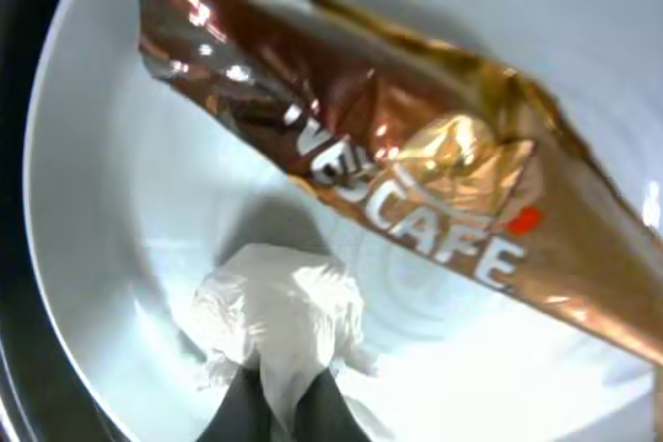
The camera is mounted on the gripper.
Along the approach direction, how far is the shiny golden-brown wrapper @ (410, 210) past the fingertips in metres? Roughly 0.014 metres.
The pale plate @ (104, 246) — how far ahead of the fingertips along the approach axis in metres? Roughly 0.023 metres.
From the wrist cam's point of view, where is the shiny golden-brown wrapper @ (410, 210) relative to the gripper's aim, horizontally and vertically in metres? Right: 0.029 metres and up: 0.034 metres.
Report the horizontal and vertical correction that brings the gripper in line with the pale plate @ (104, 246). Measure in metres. Left: 0.049 metres and up: 0.019 metres.
